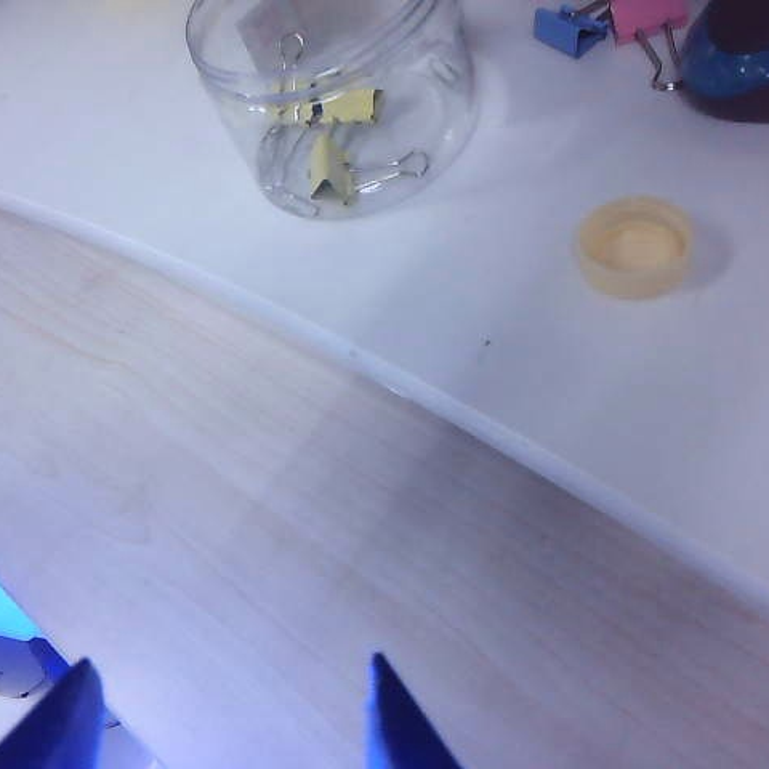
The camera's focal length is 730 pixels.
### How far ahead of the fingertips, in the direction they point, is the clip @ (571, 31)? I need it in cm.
25.7 centimetres from the fingertips.

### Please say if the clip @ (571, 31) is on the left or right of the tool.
Right, judging by the image.

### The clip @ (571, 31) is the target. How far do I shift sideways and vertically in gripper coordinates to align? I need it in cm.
Move 10.7 centimetres right and 4.9 centimetres up.

